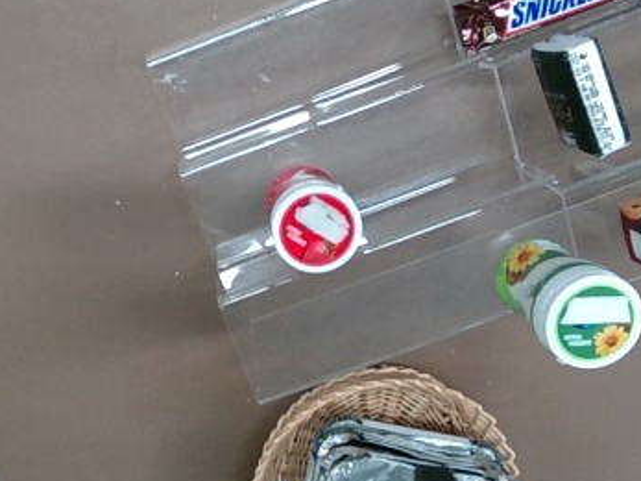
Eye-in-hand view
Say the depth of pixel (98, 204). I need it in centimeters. Roughly 57.8 cm.
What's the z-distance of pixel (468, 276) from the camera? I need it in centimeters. 50.2 cm or so.
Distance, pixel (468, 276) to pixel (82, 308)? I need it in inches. roughly 12.4 in
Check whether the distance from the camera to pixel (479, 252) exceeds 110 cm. no
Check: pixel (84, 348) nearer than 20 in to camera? no
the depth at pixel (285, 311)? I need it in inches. Pixel (285, 311) sits about 20.6 in away.
